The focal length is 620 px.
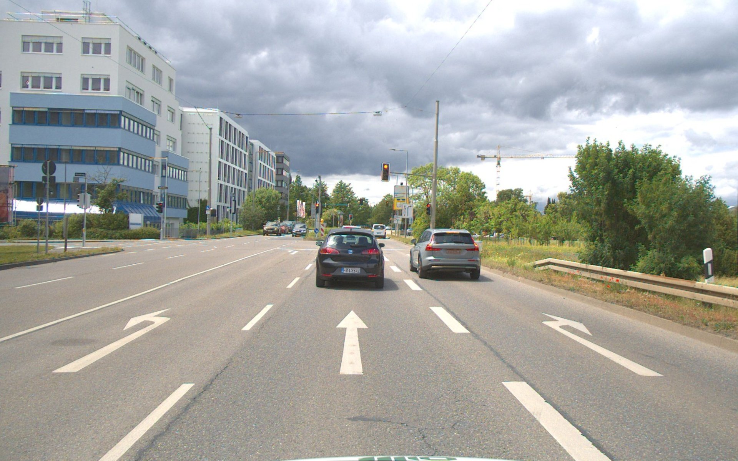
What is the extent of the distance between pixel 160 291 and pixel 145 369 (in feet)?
26.3

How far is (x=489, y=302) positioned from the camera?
12.9m

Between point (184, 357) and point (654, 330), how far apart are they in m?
6.92

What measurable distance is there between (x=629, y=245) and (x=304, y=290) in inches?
307

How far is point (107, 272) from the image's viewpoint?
62.8ft

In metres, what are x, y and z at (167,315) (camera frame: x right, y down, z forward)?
(-3.53, 1.43, 10.54)

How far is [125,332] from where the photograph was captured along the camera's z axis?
8664 millimetres

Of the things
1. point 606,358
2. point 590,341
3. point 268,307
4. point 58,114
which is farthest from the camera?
point 58,114

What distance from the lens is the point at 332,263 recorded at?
14856 mm

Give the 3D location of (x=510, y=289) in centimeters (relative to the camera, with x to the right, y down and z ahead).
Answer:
(349, 154, 1602)

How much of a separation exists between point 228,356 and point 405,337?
2.68 meters

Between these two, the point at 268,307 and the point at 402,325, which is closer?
the point at 402,325

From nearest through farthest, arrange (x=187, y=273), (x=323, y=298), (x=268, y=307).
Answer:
(x=268, y=307) → (x=323, y=298) → (x=187, y=273)

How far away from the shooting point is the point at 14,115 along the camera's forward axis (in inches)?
2550

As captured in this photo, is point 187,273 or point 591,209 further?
point 187,273

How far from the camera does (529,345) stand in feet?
26.6

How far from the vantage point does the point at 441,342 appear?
8.27 meters

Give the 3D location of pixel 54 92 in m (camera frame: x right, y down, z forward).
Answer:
(-33.77, -13.46, 65.40)

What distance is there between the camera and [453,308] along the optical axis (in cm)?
1187

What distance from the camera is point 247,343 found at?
8079 millimetres

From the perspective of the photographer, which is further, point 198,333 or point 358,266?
point 358,266

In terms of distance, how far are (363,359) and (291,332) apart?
2053mm

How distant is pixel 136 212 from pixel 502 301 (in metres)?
61.0
